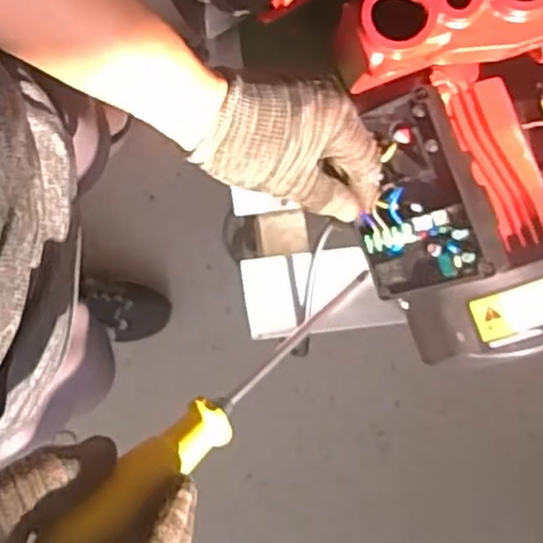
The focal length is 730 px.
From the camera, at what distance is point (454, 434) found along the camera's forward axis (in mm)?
1344

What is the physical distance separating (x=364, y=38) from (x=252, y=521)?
3.627 ft

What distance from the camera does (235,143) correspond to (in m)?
0.417

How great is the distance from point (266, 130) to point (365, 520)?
1068 mm

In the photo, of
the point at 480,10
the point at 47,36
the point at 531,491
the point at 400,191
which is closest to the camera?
the point at 47,36

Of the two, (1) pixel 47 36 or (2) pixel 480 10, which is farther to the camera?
(2) pixel 480 10

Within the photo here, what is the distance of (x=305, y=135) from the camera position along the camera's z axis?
42.8 cm

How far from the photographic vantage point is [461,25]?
409 millimetres

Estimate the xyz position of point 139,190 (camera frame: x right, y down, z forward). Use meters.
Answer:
(-0.242, -0.151, 1.315)

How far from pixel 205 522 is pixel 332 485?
0.228m

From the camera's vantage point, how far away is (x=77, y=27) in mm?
342

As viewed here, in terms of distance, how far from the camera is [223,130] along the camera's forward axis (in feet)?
1.359

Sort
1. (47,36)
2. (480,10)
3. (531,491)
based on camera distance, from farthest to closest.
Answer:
(531,491)
(480,10)
(47,36)

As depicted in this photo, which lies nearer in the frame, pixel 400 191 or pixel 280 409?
pixel 400 191

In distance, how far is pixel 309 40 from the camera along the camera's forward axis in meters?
0.605

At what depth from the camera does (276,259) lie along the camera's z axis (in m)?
0.606

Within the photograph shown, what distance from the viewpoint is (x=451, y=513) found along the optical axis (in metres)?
1.348

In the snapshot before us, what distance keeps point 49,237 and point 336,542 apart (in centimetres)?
106.8

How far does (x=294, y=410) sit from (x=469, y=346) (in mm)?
893

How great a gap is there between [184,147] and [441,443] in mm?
1041

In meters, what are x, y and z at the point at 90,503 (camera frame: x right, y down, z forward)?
(-0.083, 0.102, 0.346)

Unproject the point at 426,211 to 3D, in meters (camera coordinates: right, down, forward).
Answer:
(0.097, -0.041, 0.485)
